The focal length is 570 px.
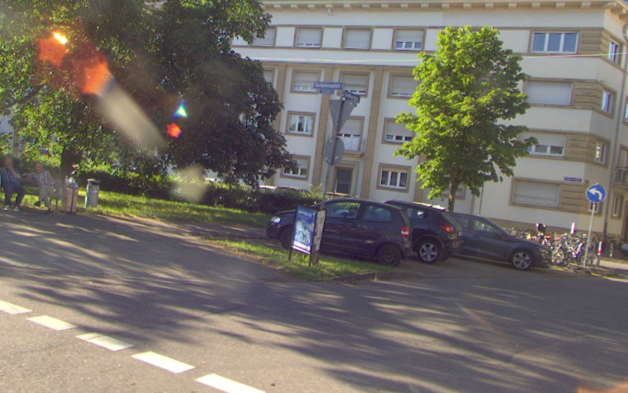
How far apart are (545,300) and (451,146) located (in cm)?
1366

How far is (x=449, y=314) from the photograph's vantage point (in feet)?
28.8

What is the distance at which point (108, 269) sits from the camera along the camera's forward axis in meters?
8.79

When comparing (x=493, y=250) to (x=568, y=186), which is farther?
(x=568, y=186)

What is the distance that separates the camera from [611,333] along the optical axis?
9.12 meters

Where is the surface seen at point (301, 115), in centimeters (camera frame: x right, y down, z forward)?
(-103, -587, 4296)

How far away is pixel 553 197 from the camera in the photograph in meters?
37.3

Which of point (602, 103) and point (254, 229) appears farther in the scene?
point (602, 103)

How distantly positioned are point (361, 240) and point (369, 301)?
16.7ft

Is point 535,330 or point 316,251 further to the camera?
point 316,251

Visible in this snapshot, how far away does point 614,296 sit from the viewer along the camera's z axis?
14401 millimetres

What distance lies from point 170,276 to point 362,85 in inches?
1349

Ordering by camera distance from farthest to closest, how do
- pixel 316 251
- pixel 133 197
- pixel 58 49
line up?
1. pixel 133 197
2. pixel 58 49
3. pixel 316 251

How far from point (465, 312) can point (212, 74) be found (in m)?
10.6

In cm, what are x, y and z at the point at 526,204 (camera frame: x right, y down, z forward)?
(1336, 47, 3768)

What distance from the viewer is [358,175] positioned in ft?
136

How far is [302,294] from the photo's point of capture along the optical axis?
9.03 metres

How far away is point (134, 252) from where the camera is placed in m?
10.3

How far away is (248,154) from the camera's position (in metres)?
18.5

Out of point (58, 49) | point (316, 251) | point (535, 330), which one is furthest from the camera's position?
point (58, 49)

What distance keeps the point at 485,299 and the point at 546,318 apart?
4.71 ft

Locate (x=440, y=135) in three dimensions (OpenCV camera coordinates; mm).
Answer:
(5375, -2532, 25134)

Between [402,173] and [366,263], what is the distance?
28217mm
